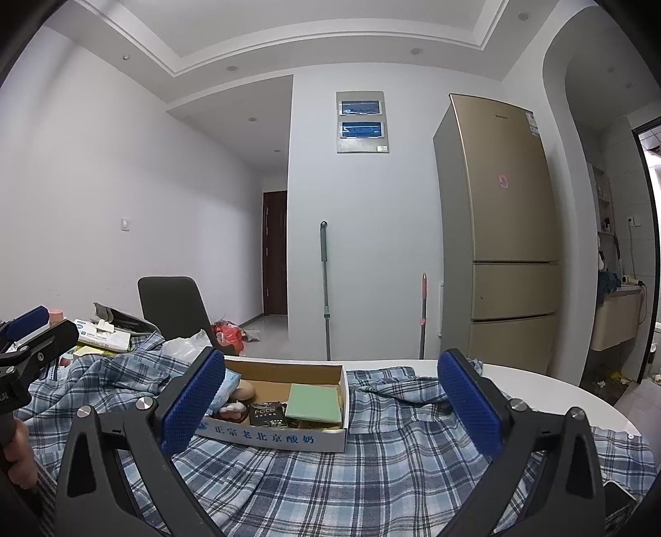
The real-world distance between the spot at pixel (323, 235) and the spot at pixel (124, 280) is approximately 153 cm.
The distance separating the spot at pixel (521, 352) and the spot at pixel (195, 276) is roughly 280 cm.
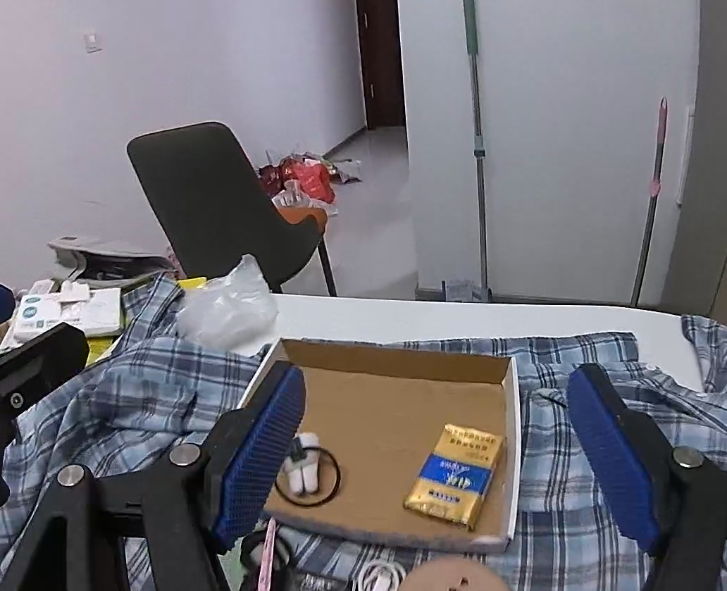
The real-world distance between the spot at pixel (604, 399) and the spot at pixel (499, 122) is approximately 132 cm.
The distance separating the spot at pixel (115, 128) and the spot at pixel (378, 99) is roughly 289 cm.
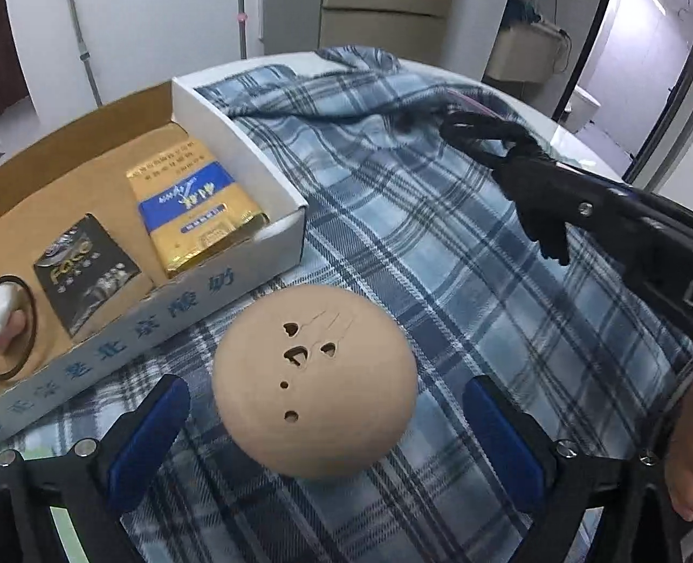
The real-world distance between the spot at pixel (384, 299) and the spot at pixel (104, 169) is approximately 21 cm.
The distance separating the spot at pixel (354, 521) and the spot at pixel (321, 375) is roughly 6 cm.
